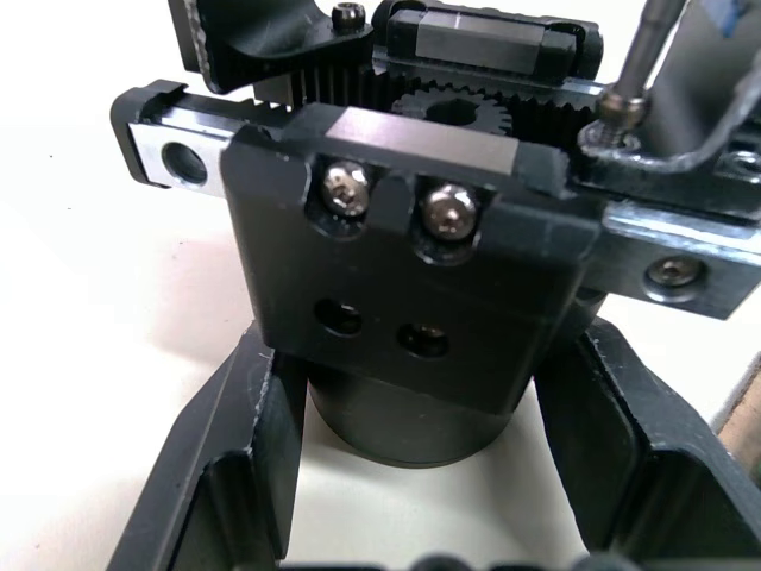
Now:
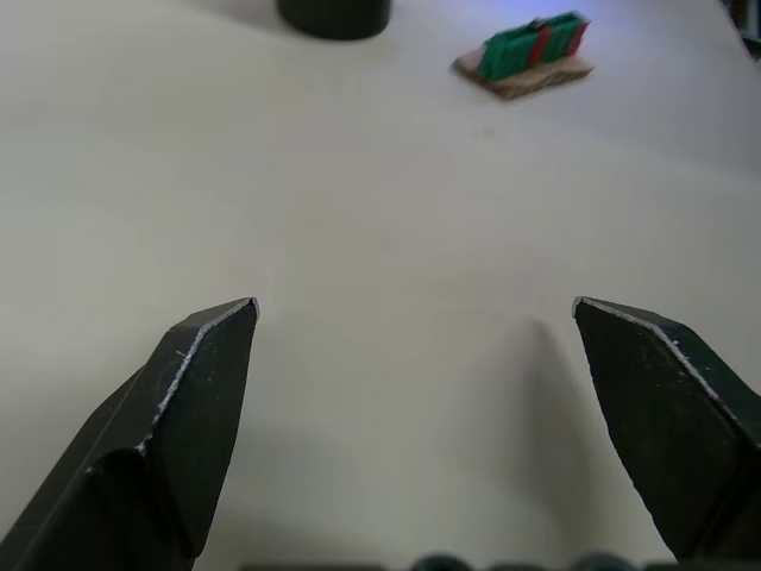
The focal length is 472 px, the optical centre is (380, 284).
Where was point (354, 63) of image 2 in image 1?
[490, 532]
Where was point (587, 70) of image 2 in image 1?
out of view
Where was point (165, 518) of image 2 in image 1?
on the gripper
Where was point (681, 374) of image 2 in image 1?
on the gripper
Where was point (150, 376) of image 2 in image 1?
on the gripper
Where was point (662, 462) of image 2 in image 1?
on the gripper
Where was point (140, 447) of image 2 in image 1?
on the gripper
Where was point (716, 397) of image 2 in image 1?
on the gripper
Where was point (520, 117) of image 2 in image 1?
out of view
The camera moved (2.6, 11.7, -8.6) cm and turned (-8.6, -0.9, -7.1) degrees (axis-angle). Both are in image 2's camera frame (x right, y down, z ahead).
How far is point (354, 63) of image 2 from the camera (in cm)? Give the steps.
In image 1: (490, 532)
Lens distortion: small
Without the rotation = (490, 532) rotated by (8.6, 0.9, 7.1) degrees = (465, 459)
Shift in y = 459 − 63 = 396 px
Pixels from centre = 459 − 284 = 175 px
Depth = (focal length × move down − pixels from centre × move ahead) / shift = (472 × 11.7 − 175 × (-8.6)) / 396 = (5522.4 − (-1505)) / 396 = 7027.4 / 396 = 17.7 cm
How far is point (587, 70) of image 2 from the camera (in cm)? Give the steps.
In image 1: out of view, so can't triangulate
Estimated depth ≈ 18.6 cm
